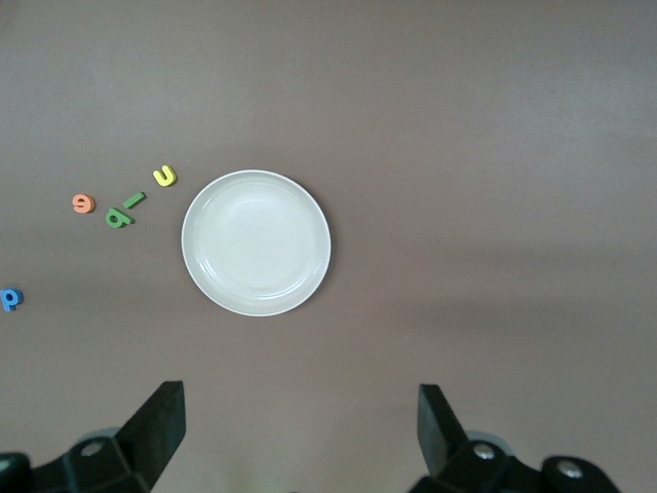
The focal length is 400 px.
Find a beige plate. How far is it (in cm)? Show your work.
Location: (257, 242)
Endpoints: (202, 189), (309, 296)
Span in pixels = √((309 − 202)² + (296 − 189)²) = 151 px
Actual span ≈ 19.9 cm
Distance from the camera = focal length × actual span / span in pixels = 400 × 19.9 / 151 = 52.7 cm
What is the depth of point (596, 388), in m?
0.581
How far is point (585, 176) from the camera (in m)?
0.515
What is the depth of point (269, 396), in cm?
60.5
